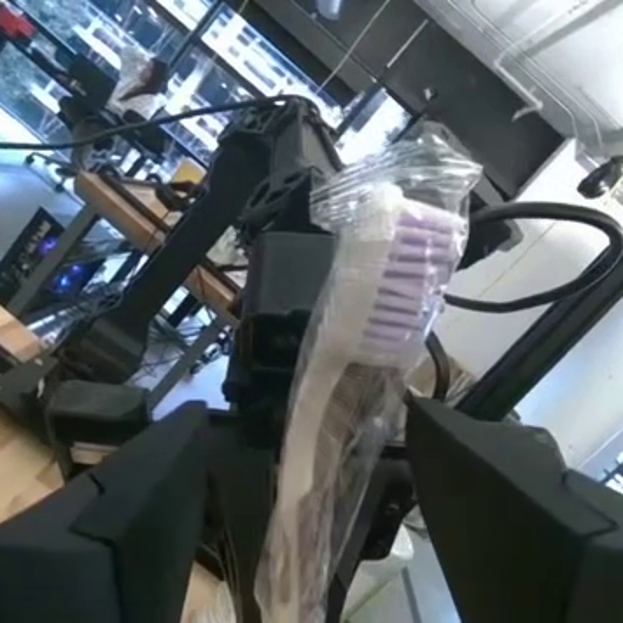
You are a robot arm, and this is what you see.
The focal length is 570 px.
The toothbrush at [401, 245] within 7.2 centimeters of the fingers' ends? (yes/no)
yes

